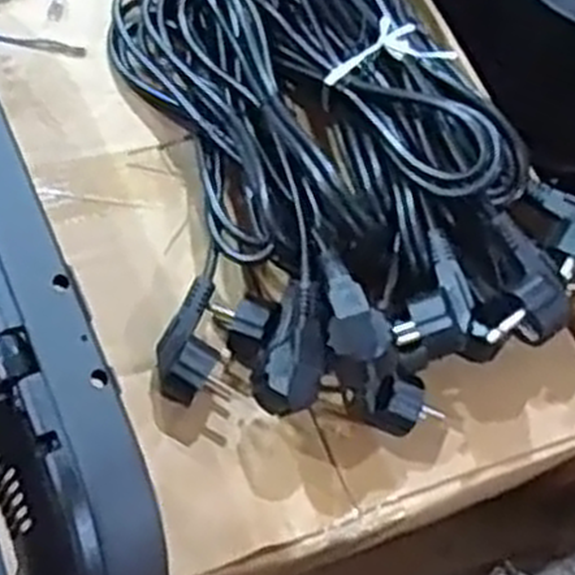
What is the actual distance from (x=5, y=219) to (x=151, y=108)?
0.697 feet

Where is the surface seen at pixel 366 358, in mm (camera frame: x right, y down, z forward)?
(40, 36, 526)

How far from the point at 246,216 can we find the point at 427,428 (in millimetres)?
168

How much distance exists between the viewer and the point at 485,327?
1.847 feet

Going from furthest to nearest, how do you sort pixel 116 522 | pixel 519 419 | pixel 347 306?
1. pixel 519 419
2. pixel 347 306
3. pixel 116 522

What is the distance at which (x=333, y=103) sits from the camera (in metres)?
0.63

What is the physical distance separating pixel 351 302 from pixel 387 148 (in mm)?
113

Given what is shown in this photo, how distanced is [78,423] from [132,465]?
0.03 meters

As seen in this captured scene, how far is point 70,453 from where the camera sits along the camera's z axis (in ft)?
1.39

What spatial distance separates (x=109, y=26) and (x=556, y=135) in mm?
345

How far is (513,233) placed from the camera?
22.32 inches

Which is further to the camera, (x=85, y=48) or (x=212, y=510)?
(x=85, y=48)

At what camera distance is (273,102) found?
59.0 cm

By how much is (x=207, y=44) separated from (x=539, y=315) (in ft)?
0.91

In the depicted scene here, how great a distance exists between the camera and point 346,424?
0.59 m

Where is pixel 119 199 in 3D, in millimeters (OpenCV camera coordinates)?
(-109, -57, 617)

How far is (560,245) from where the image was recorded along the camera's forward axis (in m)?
0.58

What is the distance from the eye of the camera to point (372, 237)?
1.926 feet

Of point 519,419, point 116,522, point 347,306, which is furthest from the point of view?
point 519,419

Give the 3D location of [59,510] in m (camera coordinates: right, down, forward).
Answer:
(-0.100, 0.097, 0.424)

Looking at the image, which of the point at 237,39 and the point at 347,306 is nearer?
the point at 347,306

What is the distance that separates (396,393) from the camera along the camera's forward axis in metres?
0.56
